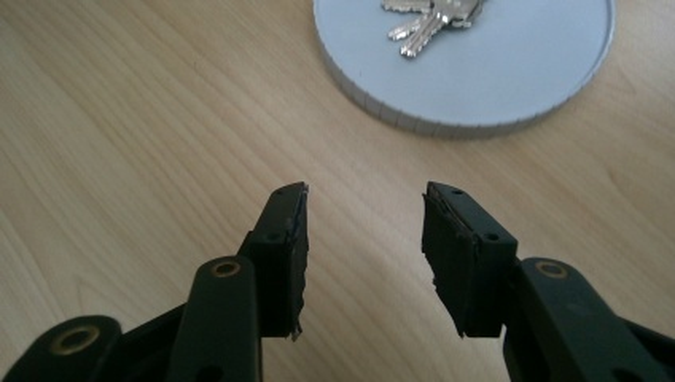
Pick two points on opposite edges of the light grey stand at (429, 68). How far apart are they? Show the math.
Real size ~ 14.4 cm
Edges: (328, 68), (599, 68)
Size in pixels = 599 - 328 = 271 px
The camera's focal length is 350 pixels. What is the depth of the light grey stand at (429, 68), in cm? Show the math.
Distance = focal length * real size / size in pixels = 350 * 14.4 / 271 = 18.6 cm
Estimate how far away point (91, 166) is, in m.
0.194
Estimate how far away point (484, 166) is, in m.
0.182
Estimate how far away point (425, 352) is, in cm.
15.8
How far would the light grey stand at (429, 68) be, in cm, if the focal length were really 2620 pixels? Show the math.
Distance = focal length * real size / size in pixels = 2620 * 14.4 / 271 = 139.2 cm
